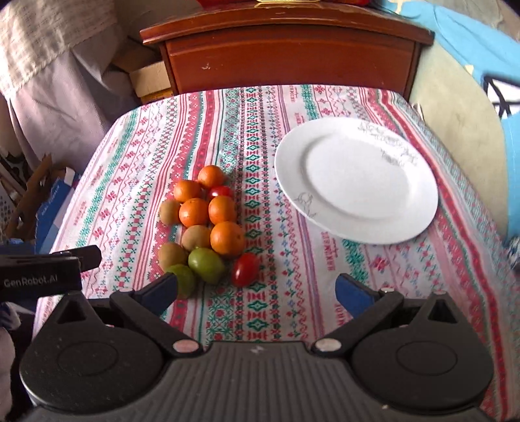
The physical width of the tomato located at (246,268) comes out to 2 cm.
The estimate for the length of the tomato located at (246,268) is 3 cm.
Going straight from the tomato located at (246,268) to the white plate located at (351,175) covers 16 cm.
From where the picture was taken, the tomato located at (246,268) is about 20 cm away.
